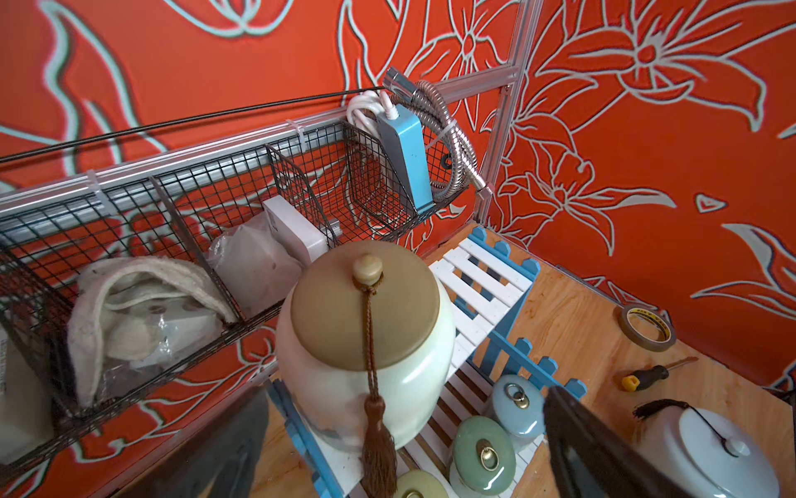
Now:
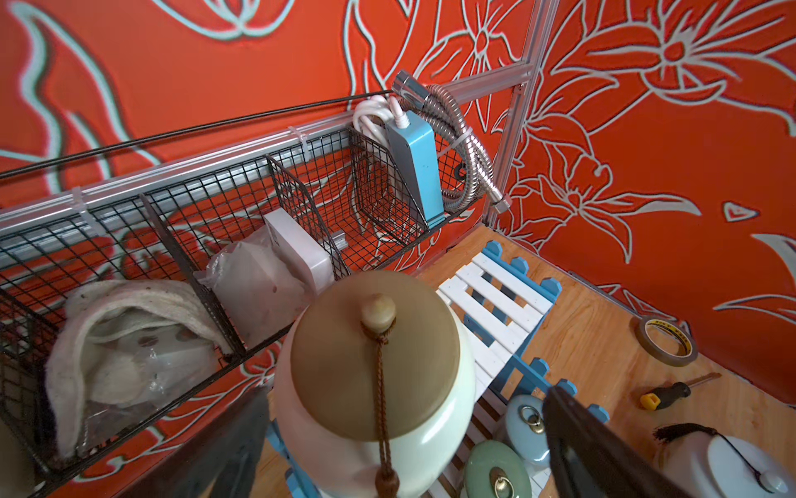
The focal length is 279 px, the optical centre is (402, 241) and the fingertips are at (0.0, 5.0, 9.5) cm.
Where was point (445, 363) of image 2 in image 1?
[426, 312]
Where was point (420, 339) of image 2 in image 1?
[405, 293]
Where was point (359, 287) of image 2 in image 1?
[350, 250]
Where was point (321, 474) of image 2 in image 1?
[318, 404]
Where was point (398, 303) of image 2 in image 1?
[385, 262]
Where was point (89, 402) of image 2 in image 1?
[106, 357]
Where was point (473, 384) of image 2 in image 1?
[452, 338]
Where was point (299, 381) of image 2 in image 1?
[297, 324]
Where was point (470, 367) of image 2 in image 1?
[450, 325]
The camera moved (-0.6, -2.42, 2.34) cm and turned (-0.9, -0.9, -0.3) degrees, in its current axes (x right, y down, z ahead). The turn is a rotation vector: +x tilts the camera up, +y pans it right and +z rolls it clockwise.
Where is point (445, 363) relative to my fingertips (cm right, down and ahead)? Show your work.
Same point in image 1: (426, 312)
Lens distortion: small
With the camera's turn undone = (426, 312) rotated by (0.9, 0.9, 0.3) degrees = (430, 308)
Parallax in y = 308 - 363 = -55 px
Pixels from centre = 308 - 241 = 67 px
Depth = (focal length * move down - pixels from centre * move ahead) / parallax = (279 * (-2.42) - 67 * 2.34) / (-55) = (-675.18 - 156.78) / (-55) = -831.96 / (-55) = 15.1 cm
Right of the camera ~ 2.3 cm
Down from the camera ~ 6.2 cm
Offset = (right, down, depth) - fingertips = (2.3, 6.2, 15.1) - (0.0, 5.0, 9.5) = (2.3, 1.2, 5.6) cm
Between the fingers? no
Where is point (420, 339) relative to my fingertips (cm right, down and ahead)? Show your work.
Same point in image 1: (405, 293)
Lens distortion: small
With the camera's turn undone = (405, 293) rotated by (0.9, 0.9, 0.3) degrees = (409, 289)
Parallax in y = 289 - 339 = -50 px
Pixels from centre = 289 - 241 = 48 px
Depth = (focal length * move down - pixels from centre * move ahead) / parallax = (279 * (-2.42) - 48 * 2.34) / (-50) = (-675.18 - 112.32) / (-50) = -787.5 / (-50) = 15.8 cm
Right of the camera ~ 1.0 cm
Down from the camera ~ 5.2 cm
Offset = (right, down, depth) - fingertips = (1.0, 5.2, 15.8) - (0.0, 5.0, 9.5) = (1.0, 0.2, 6.3) cm
Between the fingers? no
